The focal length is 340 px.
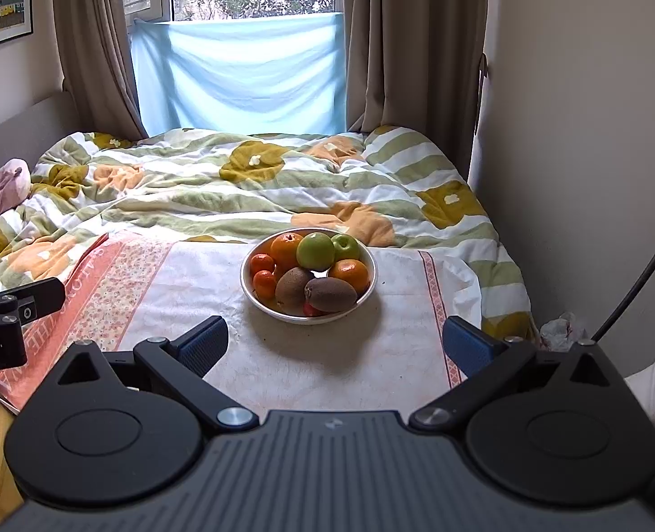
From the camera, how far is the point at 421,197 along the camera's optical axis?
1.040m

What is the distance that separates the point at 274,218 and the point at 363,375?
63.0 centimetres

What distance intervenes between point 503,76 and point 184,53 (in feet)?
4.973

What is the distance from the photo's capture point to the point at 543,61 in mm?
759

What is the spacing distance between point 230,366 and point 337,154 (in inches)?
40.78

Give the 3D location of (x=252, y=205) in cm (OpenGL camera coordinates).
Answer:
(-23.1, 18.3, -100.0)

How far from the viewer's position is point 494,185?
124.1cm

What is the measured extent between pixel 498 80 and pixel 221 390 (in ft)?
4.638

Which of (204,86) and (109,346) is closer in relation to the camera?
(109,346)

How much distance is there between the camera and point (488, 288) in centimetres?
70.8

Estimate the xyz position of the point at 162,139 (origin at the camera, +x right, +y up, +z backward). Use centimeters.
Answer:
(-81.2, 60.7, -142.0)

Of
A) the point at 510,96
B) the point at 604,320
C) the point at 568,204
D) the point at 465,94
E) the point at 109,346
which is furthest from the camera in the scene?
the point at 465,94

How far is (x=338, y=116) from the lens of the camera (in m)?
1.577

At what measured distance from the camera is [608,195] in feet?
1.941

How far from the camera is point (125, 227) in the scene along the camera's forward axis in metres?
0.950

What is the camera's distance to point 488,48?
110.4 cm

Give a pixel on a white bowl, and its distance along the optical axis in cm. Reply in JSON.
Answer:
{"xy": [254, 299], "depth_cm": 43.9}

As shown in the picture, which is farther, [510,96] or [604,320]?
[510,96]
